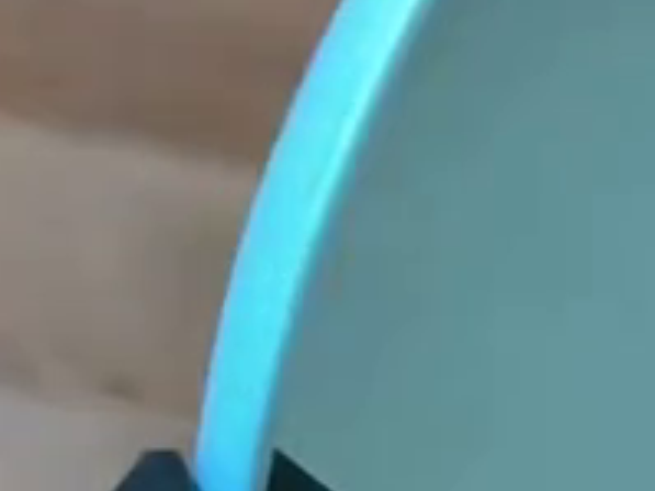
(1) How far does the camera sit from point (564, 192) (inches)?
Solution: 5.2in
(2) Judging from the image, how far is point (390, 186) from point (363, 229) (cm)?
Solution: 0.5cm
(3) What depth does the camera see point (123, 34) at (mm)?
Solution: 195mm
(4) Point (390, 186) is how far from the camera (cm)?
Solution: 11.3cm
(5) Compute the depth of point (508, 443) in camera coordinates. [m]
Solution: 0.137m
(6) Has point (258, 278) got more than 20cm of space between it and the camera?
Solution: No
